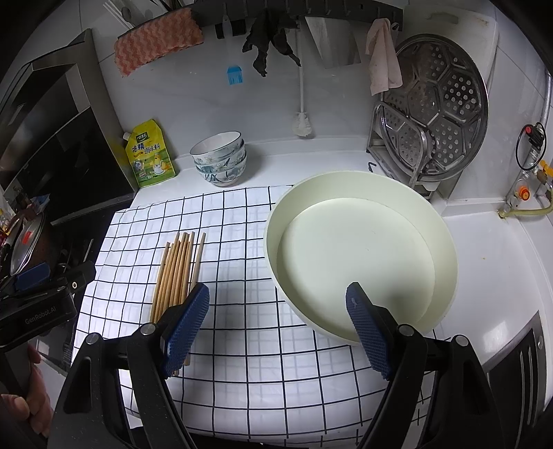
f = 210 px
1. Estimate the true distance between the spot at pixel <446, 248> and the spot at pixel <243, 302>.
Around 33 centimeters.
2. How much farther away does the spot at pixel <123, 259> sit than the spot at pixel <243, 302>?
Around 6 centimeters.
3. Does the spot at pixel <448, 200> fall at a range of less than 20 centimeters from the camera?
No.
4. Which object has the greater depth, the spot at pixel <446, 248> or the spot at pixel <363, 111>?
The spot at pixel <363, 111>.
